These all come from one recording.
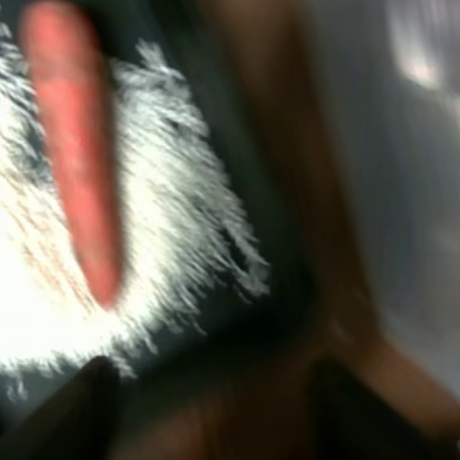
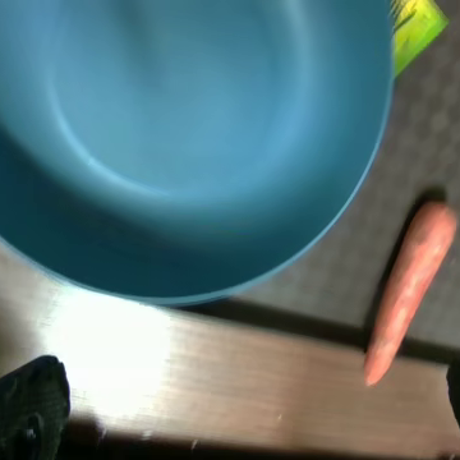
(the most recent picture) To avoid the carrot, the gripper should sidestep left.
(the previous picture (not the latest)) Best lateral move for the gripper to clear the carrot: right.
